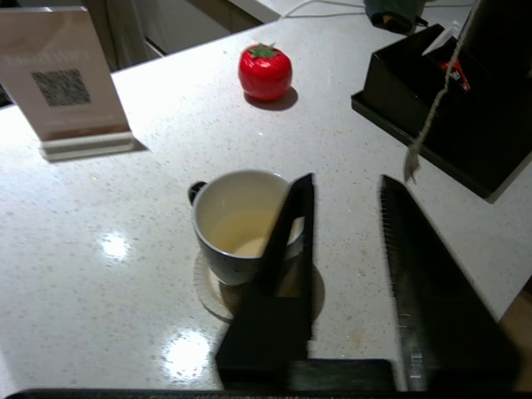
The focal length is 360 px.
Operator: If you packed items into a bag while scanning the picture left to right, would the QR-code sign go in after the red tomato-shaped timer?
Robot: no
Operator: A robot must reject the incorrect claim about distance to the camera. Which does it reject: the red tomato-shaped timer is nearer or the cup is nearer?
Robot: the red tomato-shaped timer is nearer
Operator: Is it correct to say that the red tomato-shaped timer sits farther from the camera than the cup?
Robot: yes
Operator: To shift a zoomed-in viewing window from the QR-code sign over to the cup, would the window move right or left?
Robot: right
